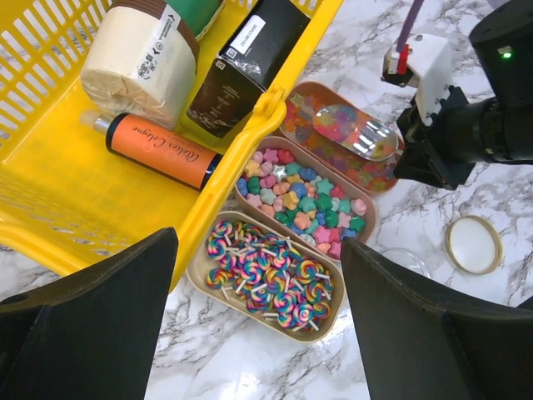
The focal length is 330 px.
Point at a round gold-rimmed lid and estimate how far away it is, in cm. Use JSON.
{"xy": [472, 242], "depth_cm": 47.6}
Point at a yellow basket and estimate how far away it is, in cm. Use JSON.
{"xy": [77, 203], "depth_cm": 40.0}
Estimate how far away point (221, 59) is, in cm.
26.8
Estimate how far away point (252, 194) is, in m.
0.42
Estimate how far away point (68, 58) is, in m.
0.41
